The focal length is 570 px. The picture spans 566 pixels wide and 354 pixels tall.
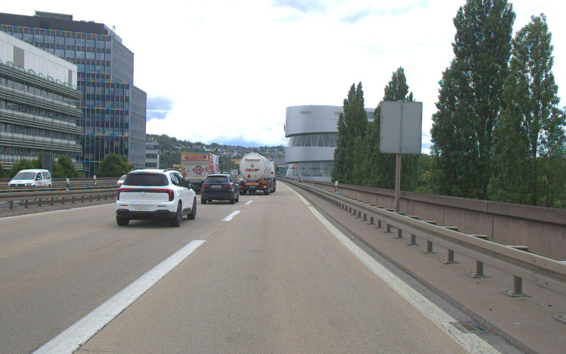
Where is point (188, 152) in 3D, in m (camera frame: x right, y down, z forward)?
(-8.15, -2.03, 48.94)

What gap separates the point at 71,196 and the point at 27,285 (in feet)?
67.9

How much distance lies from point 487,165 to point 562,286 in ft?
128

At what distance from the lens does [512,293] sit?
24.1 feet

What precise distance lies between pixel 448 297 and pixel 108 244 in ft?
25.9

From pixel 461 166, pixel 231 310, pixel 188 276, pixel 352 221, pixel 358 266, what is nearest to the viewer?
pixel 231 310

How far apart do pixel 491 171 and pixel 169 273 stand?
3930 cm

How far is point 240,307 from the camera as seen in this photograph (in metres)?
6.70

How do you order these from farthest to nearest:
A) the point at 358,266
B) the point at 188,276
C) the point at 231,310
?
the point at 358,266
the point at 188,276
the point at 231,310

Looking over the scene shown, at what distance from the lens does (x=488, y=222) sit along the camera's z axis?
1104 centimetres

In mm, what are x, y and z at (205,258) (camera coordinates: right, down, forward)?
(-1453, 1446, 10627)

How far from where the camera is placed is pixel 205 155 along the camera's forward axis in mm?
48908

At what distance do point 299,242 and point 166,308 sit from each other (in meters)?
7.15

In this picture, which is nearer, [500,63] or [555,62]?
[555,62]

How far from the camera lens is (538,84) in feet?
113

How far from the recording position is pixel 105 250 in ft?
37.6

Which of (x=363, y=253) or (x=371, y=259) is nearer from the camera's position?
(x=371, y=259)

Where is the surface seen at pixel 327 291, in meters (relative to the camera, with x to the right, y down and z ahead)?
(0.61, 1.49, 7.78)

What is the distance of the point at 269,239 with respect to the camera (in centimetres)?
1409

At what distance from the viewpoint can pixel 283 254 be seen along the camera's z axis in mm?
11270

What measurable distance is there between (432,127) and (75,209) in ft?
99.8

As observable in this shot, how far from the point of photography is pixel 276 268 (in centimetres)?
958

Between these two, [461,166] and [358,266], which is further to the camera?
[461,166]
